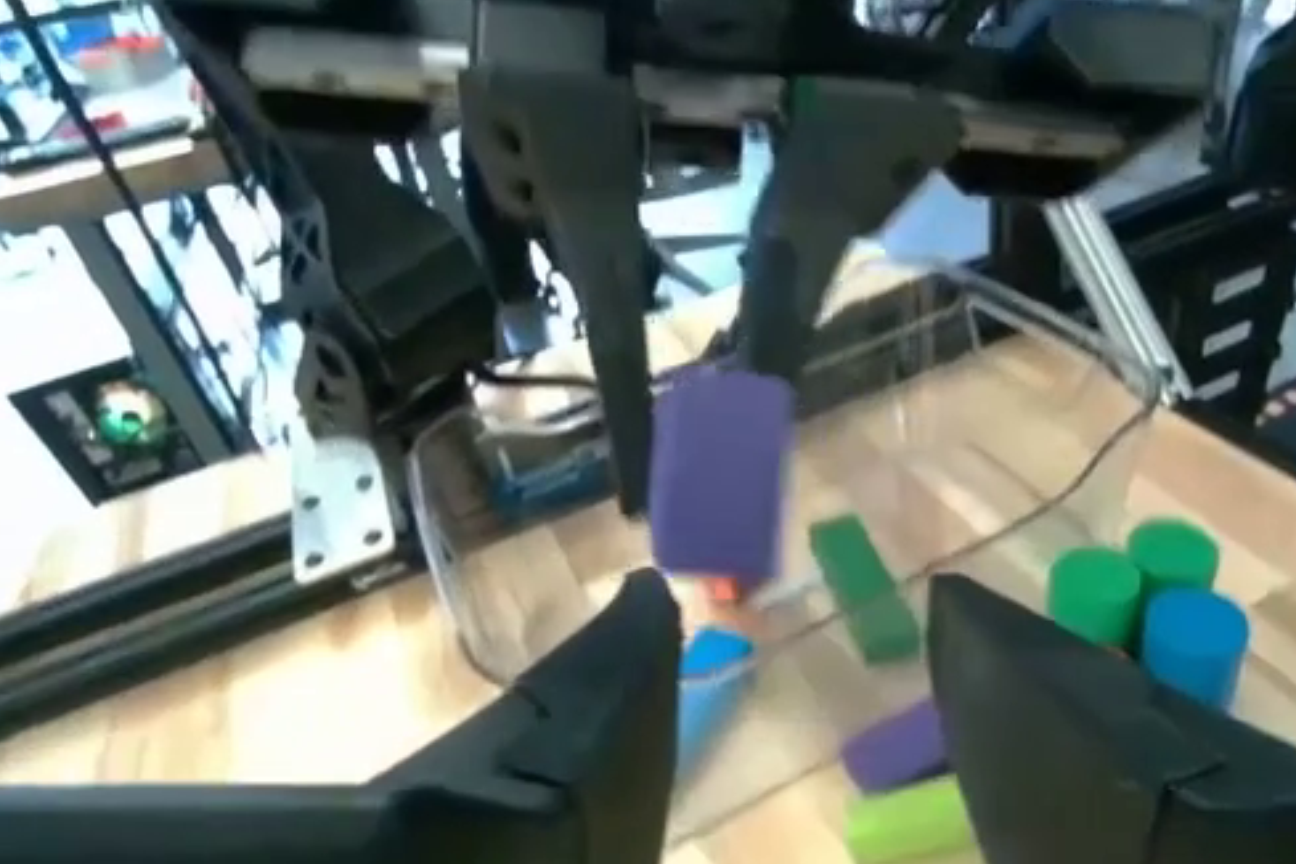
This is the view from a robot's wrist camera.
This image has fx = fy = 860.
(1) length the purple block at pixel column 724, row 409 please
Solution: 3.3 cm
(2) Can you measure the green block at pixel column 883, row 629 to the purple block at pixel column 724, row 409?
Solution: 23.9 cm
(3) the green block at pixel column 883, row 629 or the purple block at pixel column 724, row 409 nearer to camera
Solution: the purple block
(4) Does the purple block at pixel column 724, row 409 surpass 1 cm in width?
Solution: yes
